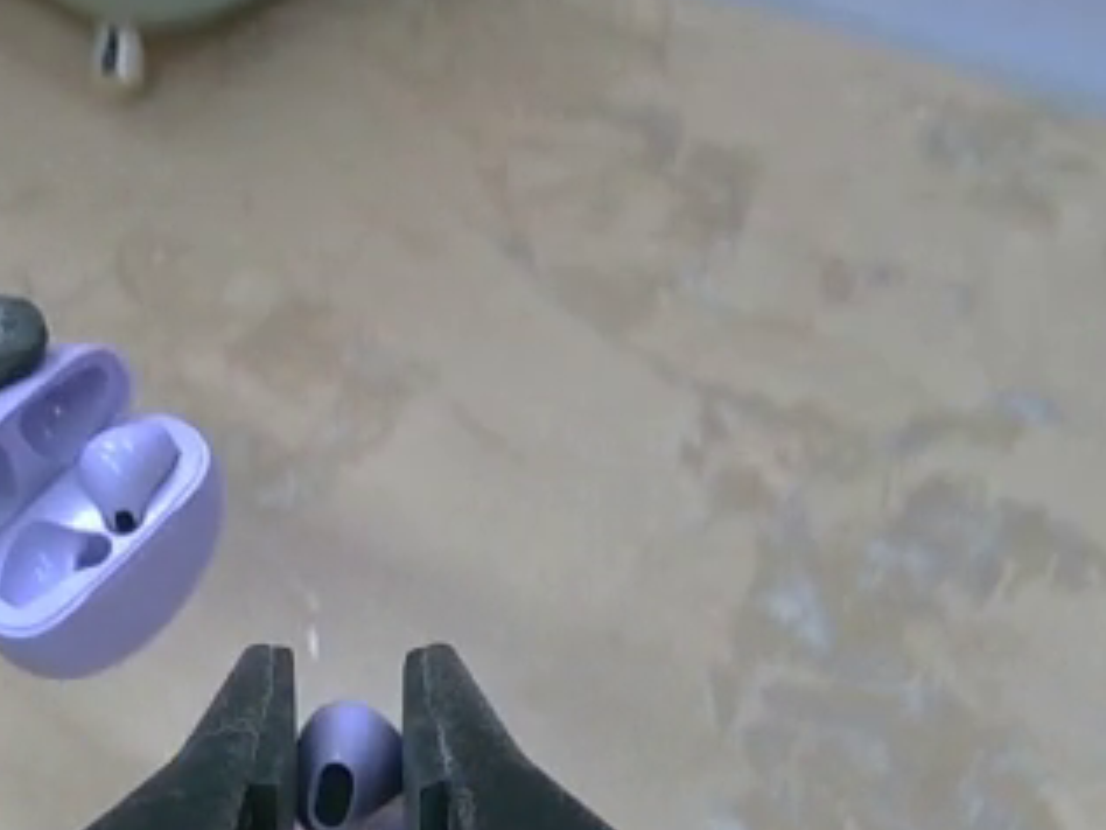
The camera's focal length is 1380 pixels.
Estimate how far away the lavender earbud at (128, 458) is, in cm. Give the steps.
Real size ≈ 1.8 cm
Endpoints: (98, 511), (153, 417)
Size in pixels = √((153 - 98)² + (511 - 417)²) = 109 px
Distance from the camera = focal length × real size / size in pixels = 1380 × 1.8 / 109 = 22.8 cm
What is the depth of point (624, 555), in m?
0.41
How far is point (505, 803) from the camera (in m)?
0.10
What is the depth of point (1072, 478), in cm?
40.3
